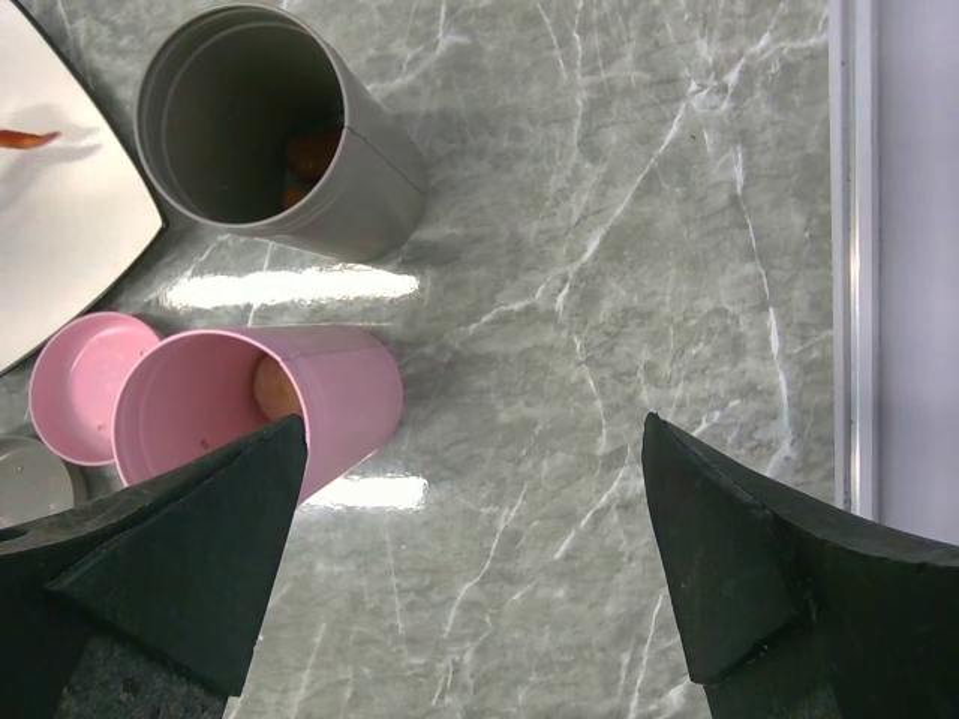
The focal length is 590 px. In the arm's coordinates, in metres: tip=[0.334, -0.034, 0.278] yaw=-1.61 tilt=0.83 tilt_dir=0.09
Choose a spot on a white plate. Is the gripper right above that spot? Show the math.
White plate: pixel (81, 216)
Going straight down, the gripper lands at: (539, 363)
Error right in the picture ~ -0.340 m
Error up in the picture ~ 0.108 m
Picture right, in the arm's axes = (cos(yaw), sin(yaw)) = (cos(-1.61), sin(-1.61)) = (-0.039, -0.999)
Picture up, in the arm's axes = (-sin(yaw), cos(yaw)) = (0.999, -0.039)
Move = error right * picture right + error up * picture up = -0.340 * (-0.039, -0.999) + 0.108 * (0.999, -0.039) = (0.121, 0.335) m
Goal = tip + move = (0.334, -0.034) + (0.121, 0.335) = (0.455, 0.301) m
Distance to move = sqrt(0.121**2 + 0.335**2) = 0.356 m
Lined up (within 0.02 m)? 0.356 >= 0.02, so no
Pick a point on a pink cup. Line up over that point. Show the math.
Pink cup: pixel (185, 405)
Going straight down, the gripper lands at: (539, 363)
Error right in the picture ~ -0.193 m
Error up in the picture ~ -0.020 m
Picture right, in the arm's axes = (cos(yaw), sin(yaw)) = (cos(-1.61), sin(-1.61)) = (-0.039, -0.999)
Picture up, in the arm's axes = (-sin(yaw), cos(yaw)) = (0.999, -0.039)
Move = error right * picture right + error up * picture up = -0.193 * (-0.039, -0.999) + (-0.020) * (0.999, -0.039) = (-0.012, 0.194) m
Goal = tip + move = (0.334, -0.034) + (-0.012, 0.194) = (0.322, 0.160) m
Distance to move = sqrt((-0.012)**2 + 0.194**2) = 0.194 m
Lined up before moving (within 0.02 m)? 0.194 >= 0.02, so no
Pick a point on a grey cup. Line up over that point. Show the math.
Grey cup: pixel (244, 81)
Going straight down, the gripper lands at: (539, 363)
Error right in the picture ~ -0.154 m
Error up in the picture ~ 0.160 m
Picture right, in the arm's axes = (cos(yaw), sin(yaw)) = (cos(-1.61), sin(-1.61)) = (-0.039, -0.999)
Picture up, in the arm's axes = (-sin(yaw), cos(yaw)) = (0.999, -0.039)
Move = error right * picture right + error up * picture up = -0.154 * (-0.039, -0.999) + 0.160 * (0.999, -0.039) = (0.166, 0.148) m
Goal = tip + move = (0.334, -0.034) + (0.166, 0.148) = (0.500, 0.114) m
Distance to move = sqrt(0.166**2 + 0.148**2) = 0.222 m
Lined up before moving (within 0.02 m)? 0.222 >= 0.02, so no
